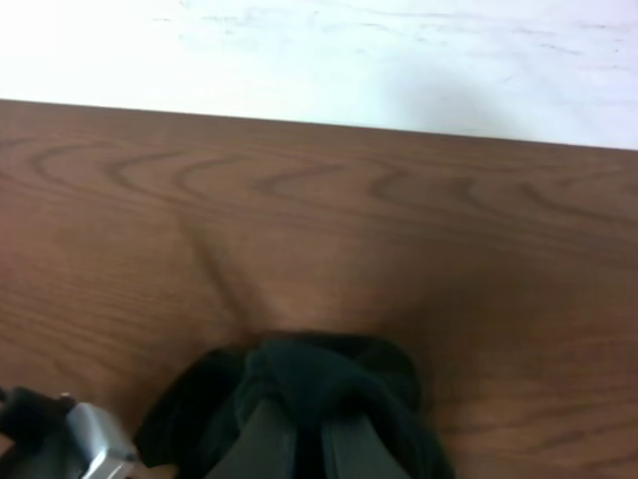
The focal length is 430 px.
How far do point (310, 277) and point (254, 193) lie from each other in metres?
0.13

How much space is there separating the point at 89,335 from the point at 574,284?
49.5cm

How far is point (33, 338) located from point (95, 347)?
70 mm

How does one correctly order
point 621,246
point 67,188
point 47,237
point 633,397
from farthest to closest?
1. point 67,188
2. point 47,237
3. point 621,246
4. point 633,397

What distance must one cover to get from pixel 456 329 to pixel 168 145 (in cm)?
41.2

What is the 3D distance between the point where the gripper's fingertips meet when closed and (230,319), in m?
0.36

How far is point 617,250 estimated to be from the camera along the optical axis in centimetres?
45.2

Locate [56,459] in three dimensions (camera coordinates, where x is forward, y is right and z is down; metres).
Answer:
(0.209, -0.130, 0.109)

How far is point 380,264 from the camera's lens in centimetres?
45.8

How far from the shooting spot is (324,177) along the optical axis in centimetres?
51.6

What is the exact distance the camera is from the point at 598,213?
1.555 ft

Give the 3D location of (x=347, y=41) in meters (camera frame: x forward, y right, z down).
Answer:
(0.447, 0.029, -0.205)

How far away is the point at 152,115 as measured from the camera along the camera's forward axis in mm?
583

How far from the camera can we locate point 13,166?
0.55 metres

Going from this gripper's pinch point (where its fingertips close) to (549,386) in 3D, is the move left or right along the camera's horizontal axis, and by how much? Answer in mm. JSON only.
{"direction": "right", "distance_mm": 210}

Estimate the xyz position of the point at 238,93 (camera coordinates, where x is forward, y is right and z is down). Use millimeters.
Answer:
(535, -101, -182)

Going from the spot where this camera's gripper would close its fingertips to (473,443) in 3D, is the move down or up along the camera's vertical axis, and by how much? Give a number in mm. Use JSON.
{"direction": "down", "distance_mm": 141}

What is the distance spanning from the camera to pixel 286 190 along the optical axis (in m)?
0.51

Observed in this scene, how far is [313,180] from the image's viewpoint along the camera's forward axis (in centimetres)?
51.5

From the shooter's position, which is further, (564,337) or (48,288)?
(48,288)

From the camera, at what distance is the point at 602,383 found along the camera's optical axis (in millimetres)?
391

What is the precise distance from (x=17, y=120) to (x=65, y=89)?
3.49 inches

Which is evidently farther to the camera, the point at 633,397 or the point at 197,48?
the point at 197,48

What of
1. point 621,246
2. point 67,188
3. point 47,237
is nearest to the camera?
point 621,246

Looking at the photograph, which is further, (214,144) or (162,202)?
(214,144)

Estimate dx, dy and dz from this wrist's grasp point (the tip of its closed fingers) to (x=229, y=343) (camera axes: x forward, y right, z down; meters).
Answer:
(0.330, -0.086, 0.069)

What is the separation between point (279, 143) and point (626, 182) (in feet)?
1.33
